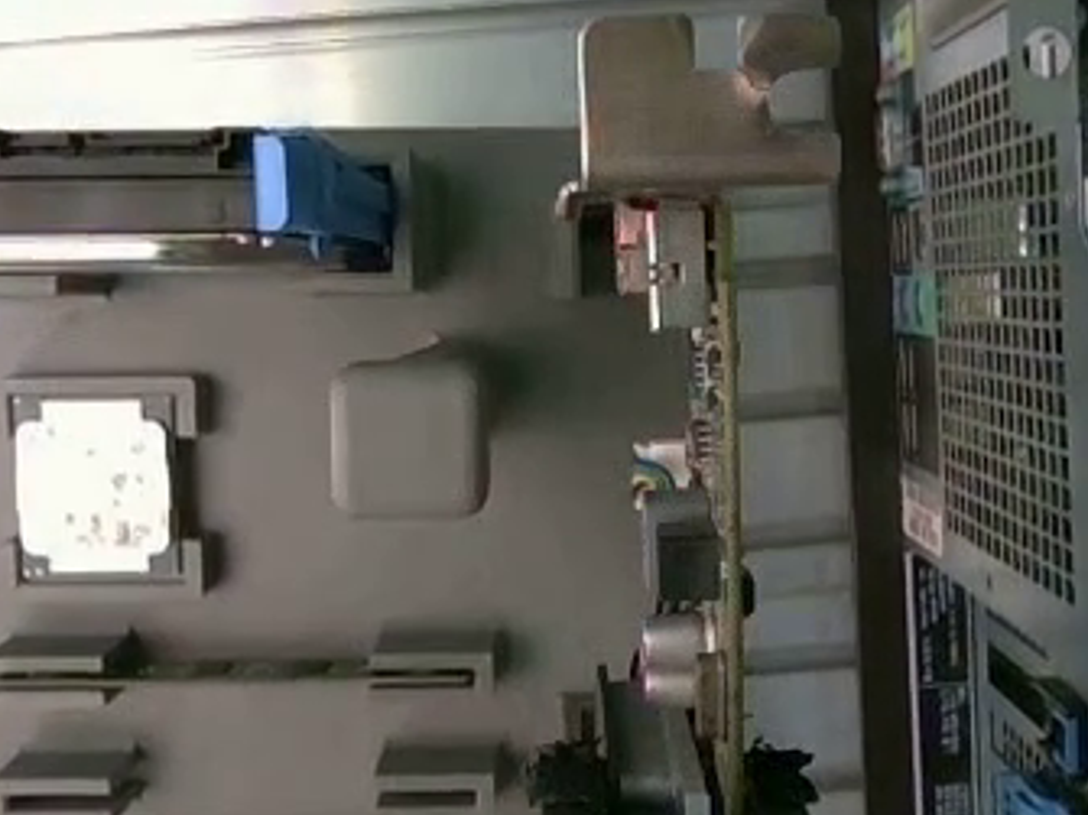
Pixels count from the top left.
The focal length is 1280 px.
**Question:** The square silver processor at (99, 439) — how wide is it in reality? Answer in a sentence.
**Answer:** I'd say 46 mm.

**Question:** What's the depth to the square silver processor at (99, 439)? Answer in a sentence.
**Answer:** I'd estimate 363 mm.

